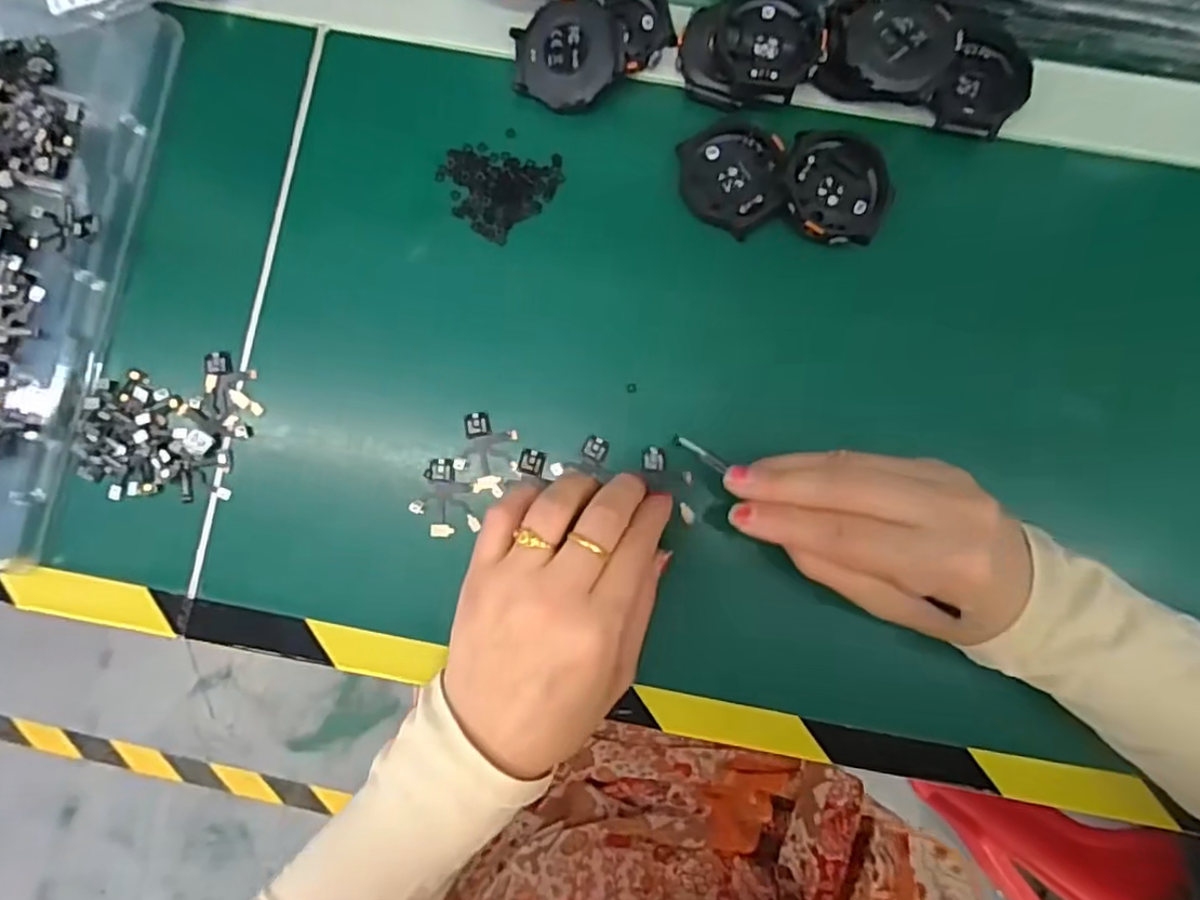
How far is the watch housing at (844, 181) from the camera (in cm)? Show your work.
Opposite edges: (837, 130), (837, 245)
True size ≈ 5.3 cm
Size in the image = 245 - 130 = 115 px
Focal length ≈ 640 px
Depth = focal length × true size / size in the image = 640 × 5.3 / 115 = 29.5 cm
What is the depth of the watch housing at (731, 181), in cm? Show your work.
Opposite edges: (738, 122), (738, 241)
True size ≈ 5.5 cm
Size in the image = 241 - 122 = 119 px
Depth = focal length × true size / size in the image = 640 × 5.5 / 119 = 29.6 cm
